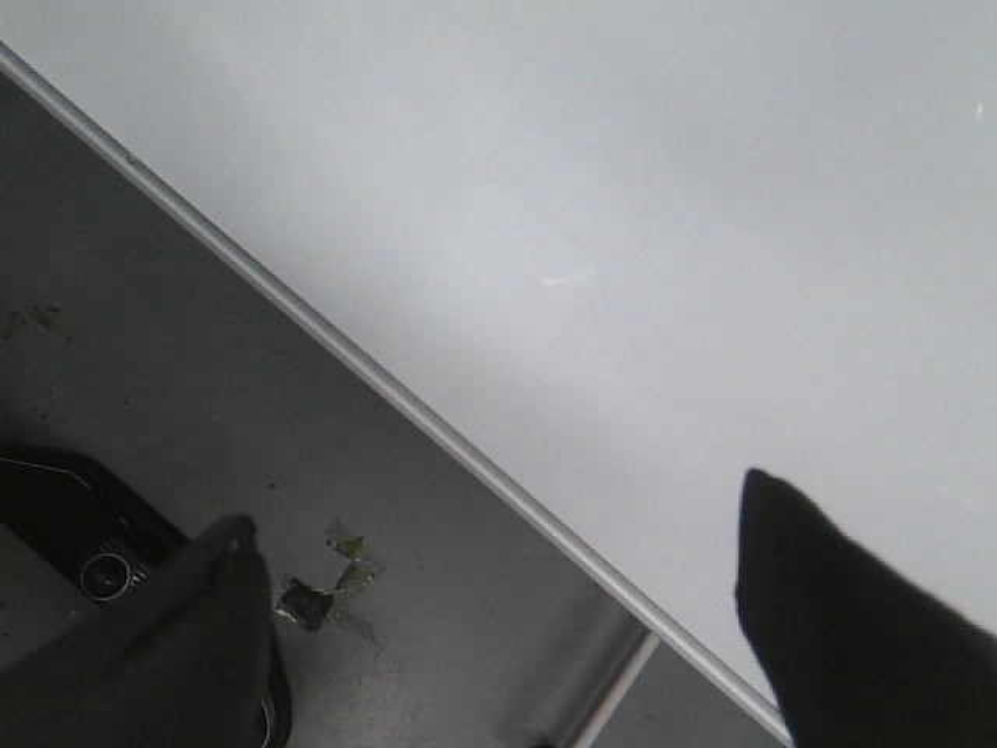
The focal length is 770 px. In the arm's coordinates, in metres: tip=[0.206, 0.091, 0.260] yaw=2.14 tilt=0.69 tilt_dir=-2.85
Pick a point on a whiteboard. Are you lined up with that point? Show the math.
Whiteboard: at (648, 250)
Where the gripper would land if it went straight down: (356, 593)
Gap right in the picture ~ 0.101 m
Gap up in the picture ~ 0.137 m
Picture right, in the arm's axes = (cos(yaw), sin(yaw)) = (cos(2.14), sin(2.14)) = (-0.539, 0.842)
Picture up, in the arm's axes = (-sin(yaw), cos(yaw)) = (-0.842, -0.539)
Move = gap right * picture right + gap up * picture up = 0.101 * (-0.539, 0.842) + 0.137 * (-0.842, -0.539) = (-0.170, 0.011) m
Goal = tip + move = (0.206, 0.091) + (-0.170, 0.011) = (0.036, 0.102) m
Length of the move = sqrt((-0.170)**2 + 0.011**2) = 0.170 m
Lined up (within 0.02 m)? 0.170 >= 0.02, so no
